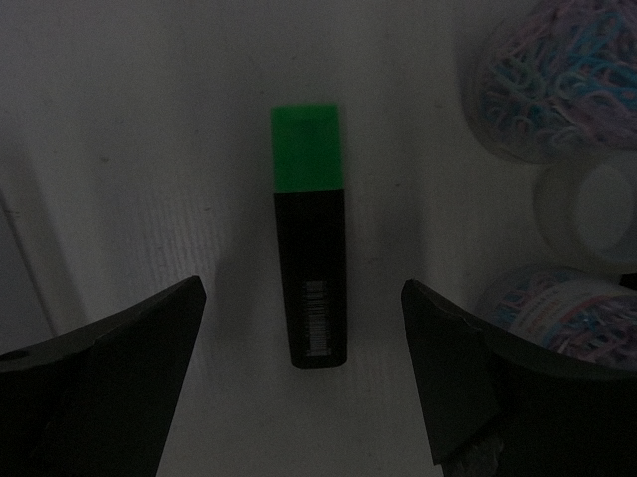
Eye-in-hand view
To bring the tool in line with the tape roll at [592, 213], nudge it right.
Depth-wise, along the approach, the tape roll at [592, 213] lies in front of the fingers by 33 mm.
